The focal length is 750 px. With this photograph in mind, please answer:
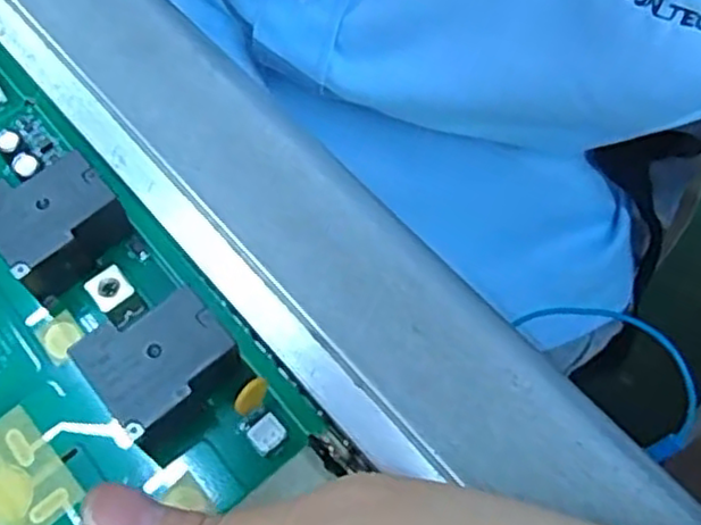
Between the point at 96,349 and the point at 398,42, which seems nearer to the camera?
the point at 96,349

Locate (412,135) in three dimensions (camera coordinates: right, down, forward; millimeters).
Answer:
(26, -57, 342)

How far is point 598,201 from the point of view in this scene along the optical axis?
35.4 cm

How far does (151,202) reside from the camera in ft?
0.650

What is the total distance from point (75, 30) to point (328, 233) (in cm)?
10.1

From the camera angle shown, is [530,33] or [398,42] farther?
[398,42]

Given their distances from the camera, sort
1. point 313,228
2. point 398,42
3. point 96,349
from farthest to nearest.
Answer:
point 398,42 → point 313,228 → point 96,349

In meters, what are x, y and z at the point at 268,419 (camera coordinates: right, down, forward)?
(-0.020, 0.037, 0.176)

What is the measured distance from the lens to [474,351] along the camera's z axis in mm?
180

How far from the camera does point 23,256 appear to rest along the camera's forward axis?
173 millimetres

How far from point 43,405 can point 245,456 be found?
5.2 cm

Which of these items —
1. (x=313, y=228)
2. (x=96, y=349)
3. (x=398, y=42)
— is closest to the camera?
(x=96, y=349)

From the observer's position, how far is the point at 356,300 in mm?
183

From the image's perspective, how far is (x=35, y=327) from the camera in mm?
188

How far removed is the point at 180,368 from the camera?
0.543ft

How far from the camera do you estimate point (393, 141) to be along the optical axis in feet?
1.118

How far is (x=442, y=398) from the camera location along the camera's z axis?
0.573 feet

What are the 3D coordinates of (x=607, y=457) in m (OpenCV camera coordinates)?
(0.054, 0.042, 0.171)

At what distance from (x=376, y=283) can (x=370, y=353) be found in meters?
0.018

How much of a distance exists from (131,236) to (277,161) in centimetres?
4.5

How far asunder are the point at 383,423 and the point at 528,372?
0.116 ft

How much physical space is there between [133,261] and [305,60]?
0.089 meters
